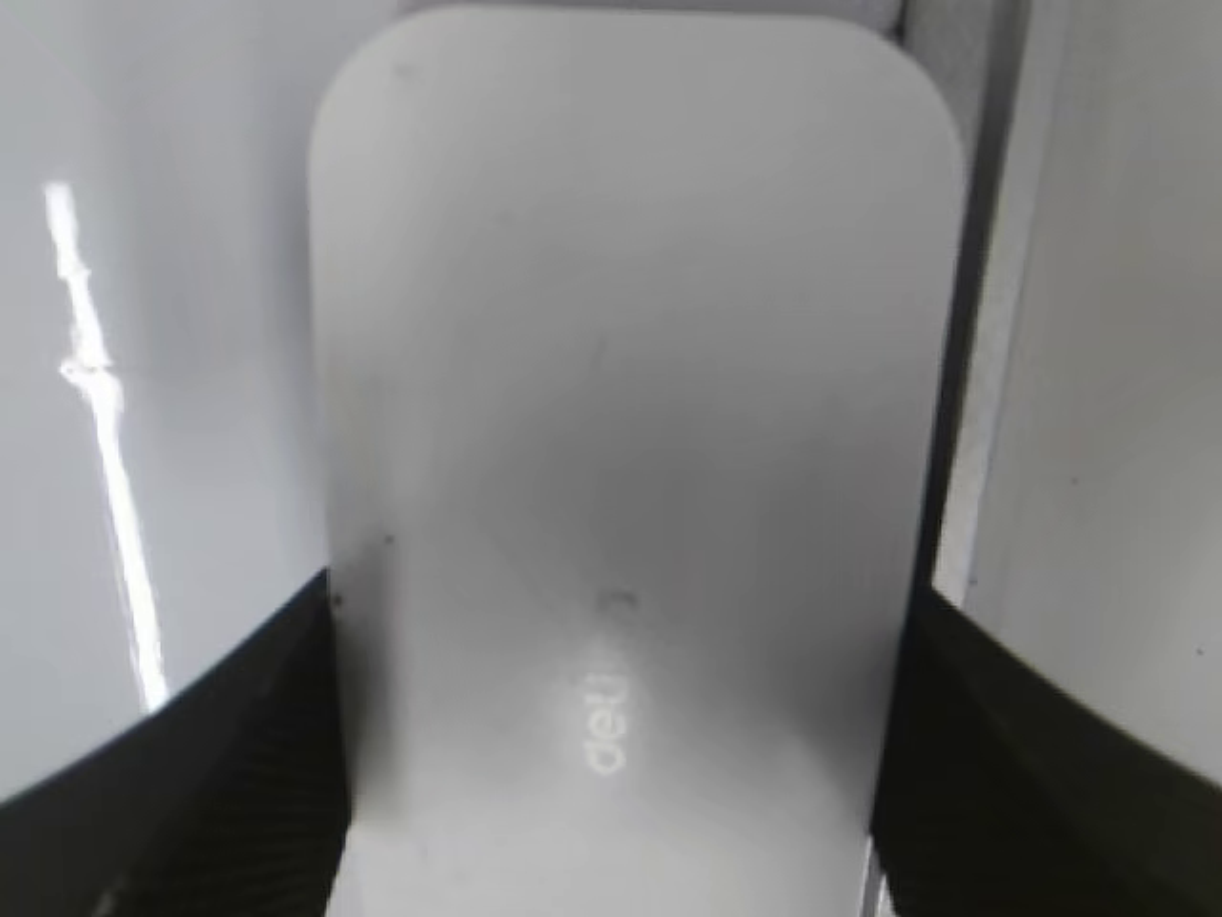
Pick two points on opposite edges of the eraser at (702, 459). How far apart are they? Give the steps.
Actual span ≈ 5.9 cm
Edges: (331, 459), (927, 459)
Span in the image = 927 − 331 = 596 px
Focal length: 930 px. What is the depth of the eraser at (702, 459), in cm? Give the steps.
Depth = focal length × actual span ÷ span in the image = 930 × 5.9 ÷ 596 = 9.2 cm
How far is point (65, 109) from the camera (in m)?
0.121
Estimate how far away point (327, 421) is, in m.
0.092
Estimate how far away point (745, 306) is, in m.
0.086
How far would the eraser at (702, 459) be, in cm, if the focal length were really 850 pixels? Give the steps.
Depth = focal length × actual span ÷ span in the image = 850 × 5.9 ÷ 596 = 8.4 cm
